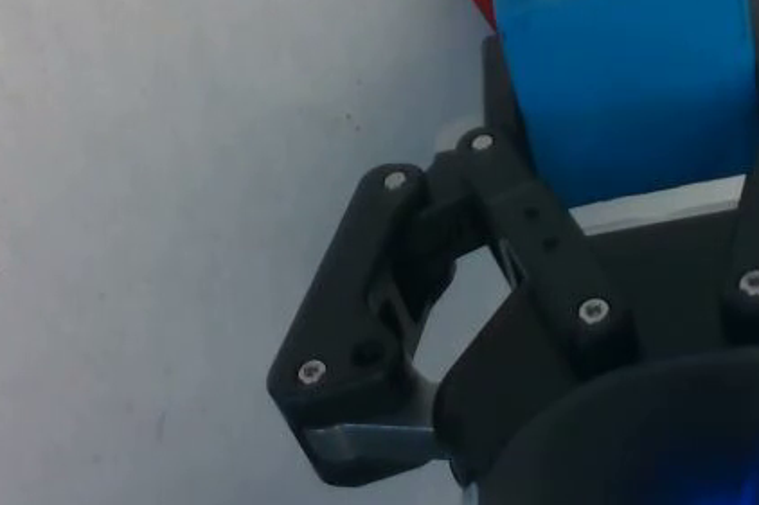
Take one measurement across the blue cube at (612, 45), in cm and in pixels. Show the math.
True size ~ 4.3 cm
Edges: (509, 66), (747, 18)
Size in pixels = sqrt((747 - 509)**2 + (66 - 18)**2) = 243 px
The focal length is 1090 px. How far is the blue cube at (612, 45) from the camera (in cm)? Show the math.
Distance = focal length * true size / size in pixels = 1090 * 4.3 / 243 = 19.3 cm
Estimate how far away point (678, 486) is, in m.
0.110
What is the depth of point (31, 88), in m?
0.319
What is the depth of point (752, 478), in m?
0.109
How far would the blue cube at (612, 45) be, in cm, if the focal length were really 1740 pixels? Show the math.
Distance = focal length * true size / size in pixels = 1740 * 4.3 / 243 = 30.8 cm
